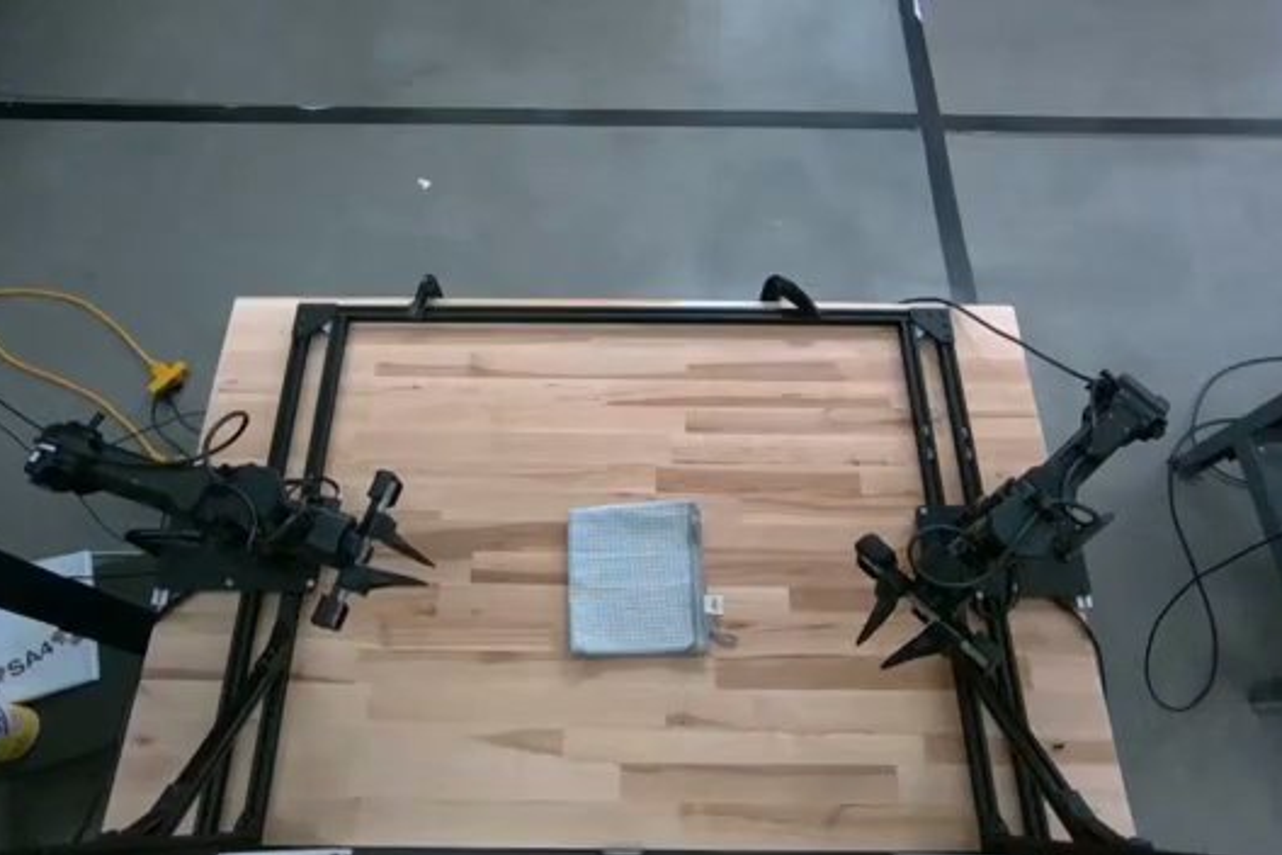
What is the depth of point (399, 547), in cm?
86.5
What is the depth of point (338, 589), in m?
0.854
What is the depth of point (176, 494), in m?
0.863
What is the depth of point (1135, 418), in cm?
89.9
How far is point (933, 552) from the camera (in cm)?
79.5
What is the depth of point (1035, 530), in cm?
77.1
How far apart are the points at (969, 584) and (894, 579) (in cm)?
9.2
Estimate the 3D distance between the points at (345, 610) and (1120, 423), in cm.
91.9
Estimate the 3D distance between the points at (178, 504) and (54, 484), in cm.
18.2
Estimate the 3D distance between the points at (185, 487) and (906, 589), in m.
0.814
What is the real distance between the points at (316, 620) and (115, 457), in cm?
30.9
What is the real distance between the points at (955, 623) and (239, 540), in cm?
80.3
